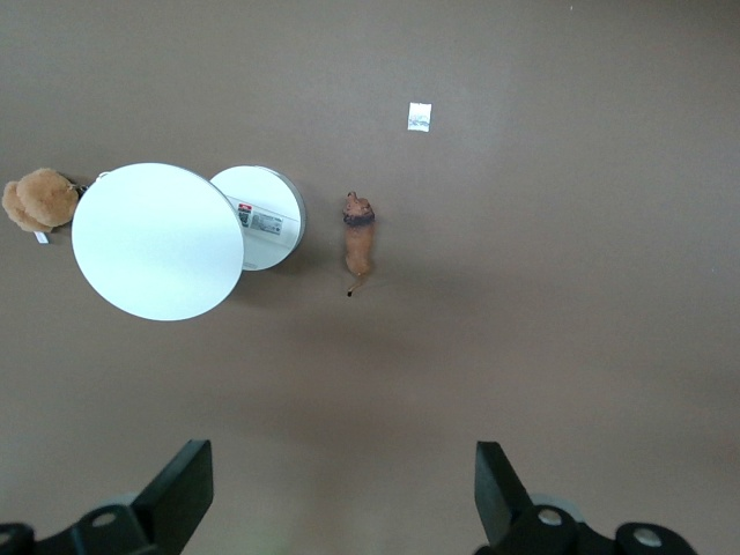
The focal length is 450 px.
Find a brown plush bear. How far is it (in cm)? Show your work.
Pixel: (39, 201)
Edge pixels: (30, 174), (54, 225)
Apparent size = √((54 − 30)² + (225 − 174)²) = 56 px
True size ≈ 5.9 cm
Distance from the camera = focal length × true size ÷ apparent size = 450 × 5.9 ÷ 56 = 47.4 cm
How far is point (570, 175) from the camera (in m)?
0.517
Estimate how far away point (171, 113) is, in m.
0.506
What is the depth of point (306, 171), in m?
0.521
